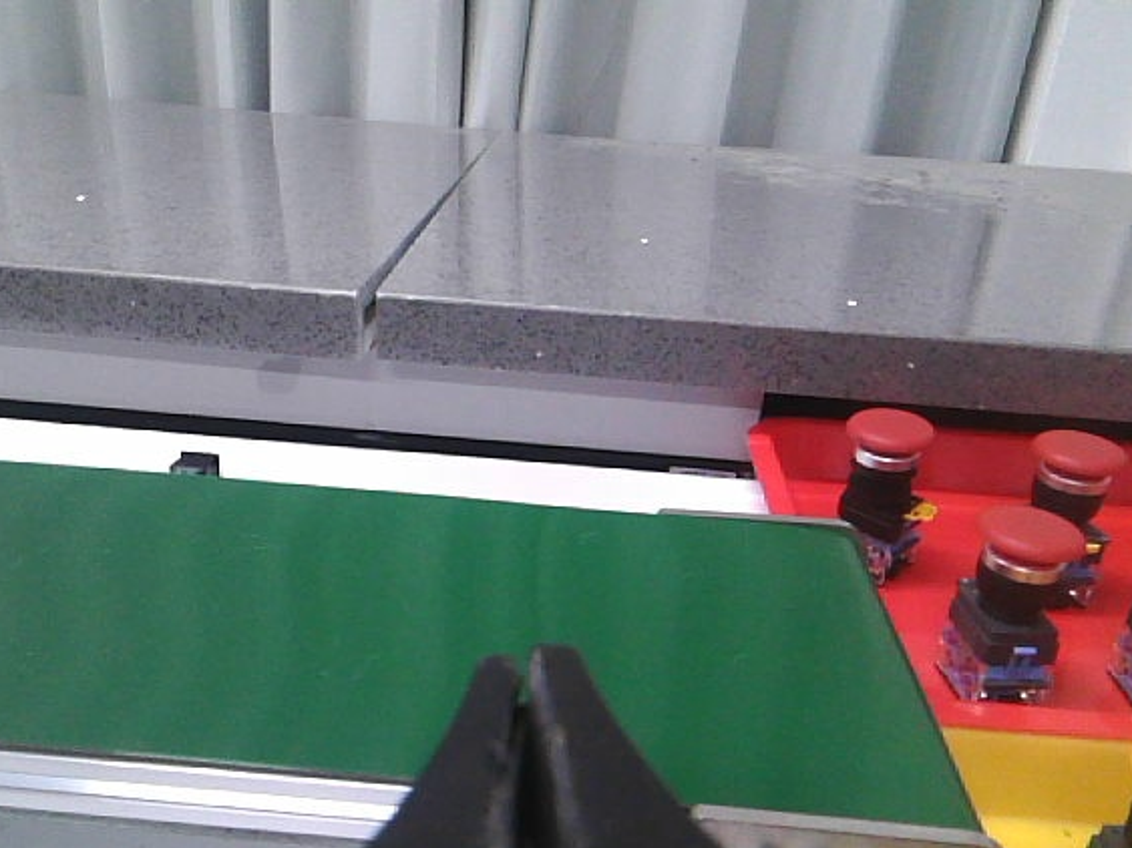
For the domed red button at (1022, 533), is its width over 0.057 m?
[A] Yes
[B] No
B
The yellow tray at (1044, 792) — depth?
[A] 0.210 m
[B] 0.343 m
B
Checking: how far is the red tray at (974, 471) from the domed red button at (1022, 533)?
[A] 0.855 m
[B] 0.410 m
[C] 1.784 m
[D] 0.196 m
D
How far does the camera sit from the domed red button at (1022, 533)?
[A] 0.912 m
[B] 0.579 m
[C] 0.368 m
C
